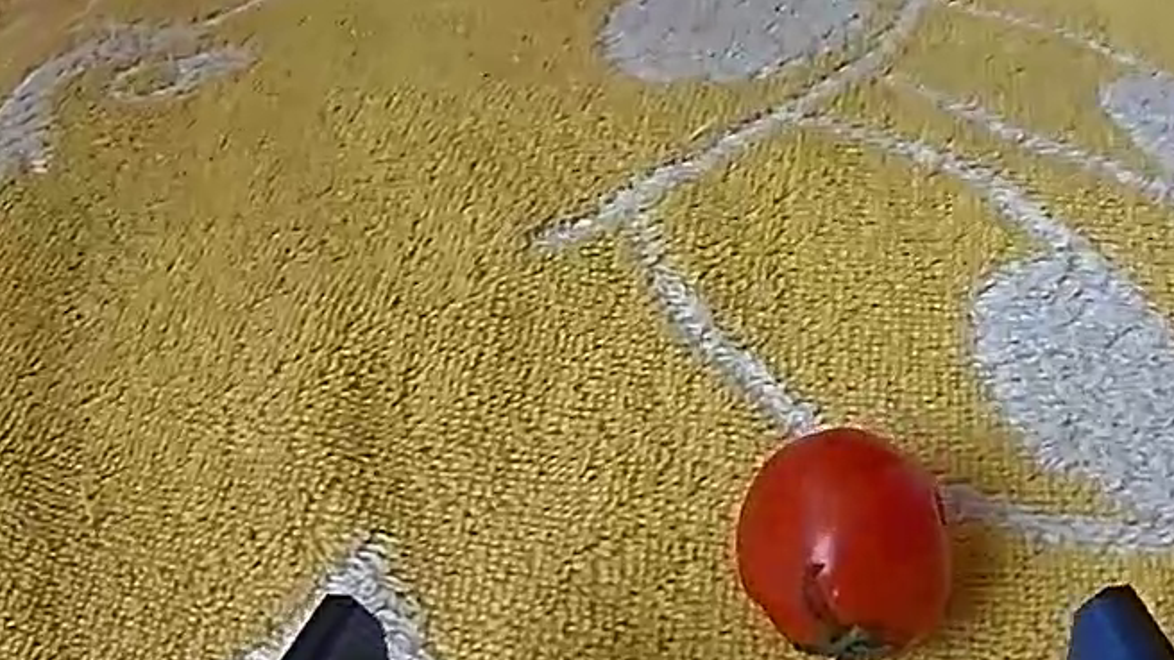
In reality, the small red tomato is 30mm wide.
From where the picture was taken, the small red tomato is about 131mm away.
